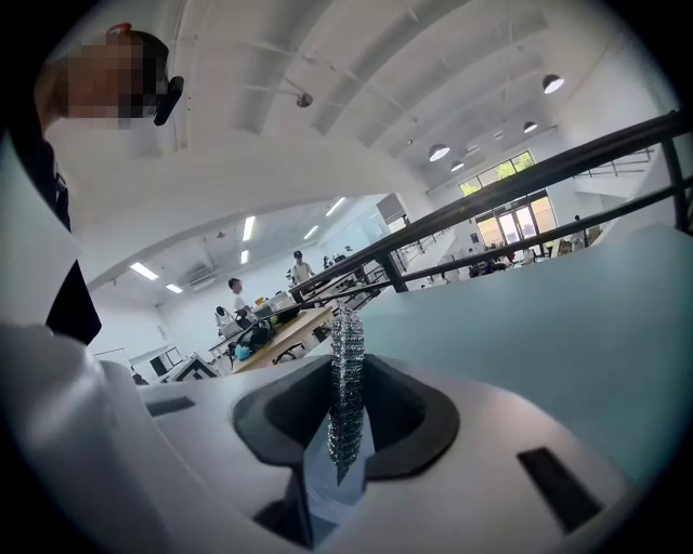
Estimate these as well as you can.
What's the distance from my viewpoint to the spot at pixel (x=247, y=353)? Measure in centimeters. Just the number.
93.9

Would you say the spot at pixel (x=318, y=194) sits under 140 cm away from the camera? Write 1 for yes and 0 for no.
0

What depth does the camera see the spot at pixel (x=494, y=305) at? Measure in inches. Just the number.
12.7

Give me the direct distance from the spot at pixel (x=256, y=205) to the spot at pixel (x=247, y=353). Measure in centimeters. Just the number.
192.9

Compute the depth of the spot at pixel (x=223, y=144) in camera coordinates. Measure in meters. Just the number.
1.749

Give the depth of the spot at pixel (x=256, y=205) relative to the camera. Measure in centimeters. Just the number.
199.1

